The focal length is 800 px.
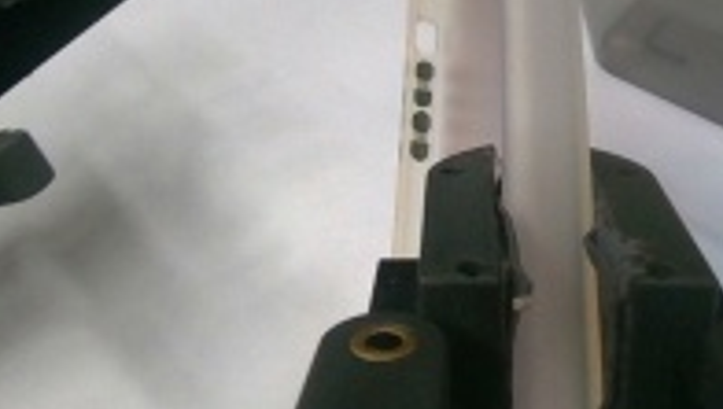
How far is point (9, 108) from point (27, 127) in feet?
0.09

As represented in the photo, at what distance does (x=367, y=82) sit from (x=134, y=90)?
14.1cm

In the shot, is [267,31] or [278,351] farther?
[267,31]

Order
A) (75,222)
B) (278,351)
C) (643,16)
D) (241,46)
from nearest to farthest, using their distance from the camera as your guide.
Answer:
(643,16)
(278,351)
(75,222)
(241,46)

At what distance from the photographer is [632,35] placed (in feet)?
0.92

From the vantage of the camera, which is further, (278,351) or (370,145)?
(370,145)

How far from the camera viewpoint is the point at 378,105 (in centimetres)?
36.2

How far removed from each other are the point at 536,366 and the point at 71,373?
0.976 ft

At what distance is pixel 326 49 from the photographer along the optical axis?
398mm

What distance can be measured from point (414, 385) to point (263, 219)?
0.29 meters

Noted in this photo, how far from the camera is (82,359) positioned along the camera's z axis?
0.35 meters

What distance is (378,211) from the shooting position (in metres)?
0.33

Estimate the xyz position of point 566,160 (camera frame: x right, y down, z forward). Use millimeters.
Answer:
(24, -5, 92)

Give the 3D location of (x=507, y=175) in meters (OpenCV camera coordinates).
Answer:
(0.017, -0.004, 0.094)

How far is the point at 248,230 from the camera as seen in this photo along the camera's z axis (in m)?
0.35

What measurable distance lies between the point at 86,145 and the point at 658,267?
39.5 cm

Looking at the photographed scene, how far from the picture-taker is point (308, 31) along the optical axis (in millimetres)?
414

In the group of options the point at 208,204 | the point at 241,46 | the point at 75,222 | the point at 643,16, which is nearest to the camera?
the point at 643,16

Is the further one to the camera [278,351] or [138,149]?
[138,149]

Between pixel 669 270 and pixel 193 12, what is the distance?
42.7cm

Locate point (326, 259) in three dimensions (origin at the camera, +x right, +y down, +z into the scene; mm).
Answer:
(-13, 22, 323)

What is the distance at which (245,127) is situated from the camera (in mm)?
389

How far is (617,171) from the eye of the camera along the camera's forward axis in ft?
0.33
